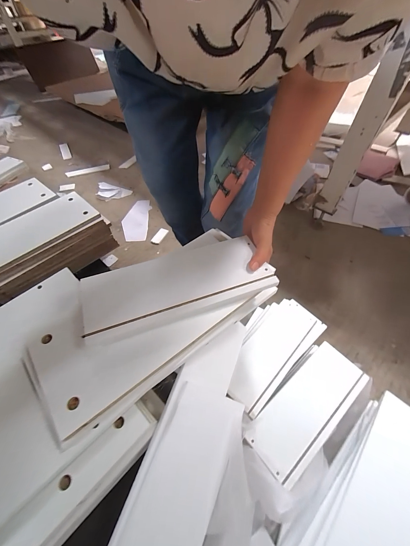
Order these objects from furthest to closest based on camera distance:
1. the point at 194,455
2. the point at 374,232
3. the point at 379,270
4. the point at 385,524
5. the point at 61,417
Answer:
the point at 374,232
the point at 379,270
the point at 385,524
the point at 194,455
the point at 61,417

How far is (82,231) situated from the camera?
65.3 cm

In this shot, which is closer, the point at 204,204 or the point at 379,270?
the point at 204,204

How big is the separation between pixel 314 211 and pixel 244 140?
785mm

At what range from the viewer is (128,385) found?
30.2 centimetres

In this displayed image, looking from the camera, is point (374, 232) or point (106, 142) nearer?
point (374, 232)

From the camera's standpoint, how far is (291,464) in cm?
44.0

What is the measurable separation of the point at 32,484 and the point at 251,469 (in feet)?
1.178

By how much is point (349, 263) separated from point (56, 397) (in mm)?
996

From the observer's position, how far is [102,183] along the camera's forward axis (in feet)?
4.094

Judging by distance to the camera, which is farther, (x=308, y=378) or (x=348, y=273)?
(x=348, y=273)

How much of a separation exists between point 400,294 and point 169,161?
2.937 feet

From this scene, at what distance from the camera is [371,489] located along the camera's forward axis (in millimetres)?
504

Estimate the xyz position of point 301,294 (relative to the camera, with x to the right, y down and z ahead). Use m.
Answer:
(0.355, 0.078, 0.835)

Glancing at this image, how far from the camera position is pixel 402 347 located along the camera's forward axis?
700 mm

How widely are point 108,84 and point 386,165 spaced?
2302mm

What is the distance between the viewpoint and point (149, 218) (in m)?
1.089

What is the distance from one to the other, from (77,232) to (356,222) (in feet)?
3.735

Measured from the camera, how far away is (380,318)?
759 mm

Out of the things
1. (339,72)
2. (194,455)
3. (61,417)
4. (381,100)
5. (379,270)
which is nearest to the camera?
(339,72)

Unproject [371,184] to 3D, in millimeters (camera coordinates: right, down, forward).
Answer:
(870, -464, 1190)

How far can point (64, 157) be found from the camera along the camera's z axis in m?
1.461

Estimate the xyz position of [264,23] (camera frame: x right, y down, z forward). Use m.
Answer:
(0.045, -0.189, 0.172)
